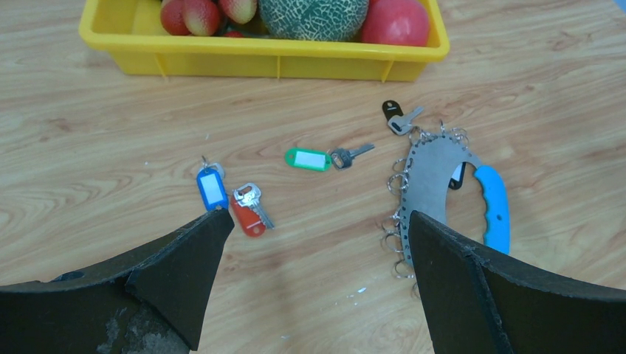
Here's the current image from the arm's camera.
Q1. Scanning the image column by column from right to left, which do you reach first, the blue-tagged key at (210, 178) or the green-tagged key at (307, 158)?
1. the blue-tagged key 2. the green-tagged key
A1. 2. the green-tagged key

Q2. If the robot must leave behind whichever item appears nearer the top of the photo, which of the red-tagged key at (253, 226) or the green-tagged key at (307, 158) does it take?
1. the green-tagged key 2. the red-tagged key
A2. 2. the red-tagged key

Q3. If I nudge the blue-tagged key at (210, 178) away from the green-tagged key at (307, 158), which way does it travel in the photo, right or left?
1. left 2. right
A3. 1. left

